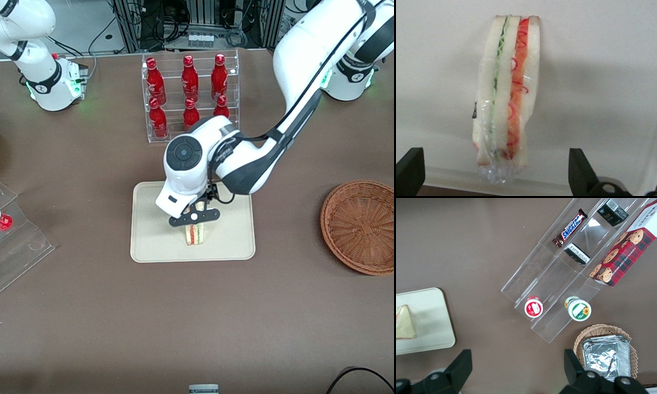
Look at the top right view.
Q: The distance from the gripper fingertips to the sandwich at [506, 108] is what?
A: 1.5in.
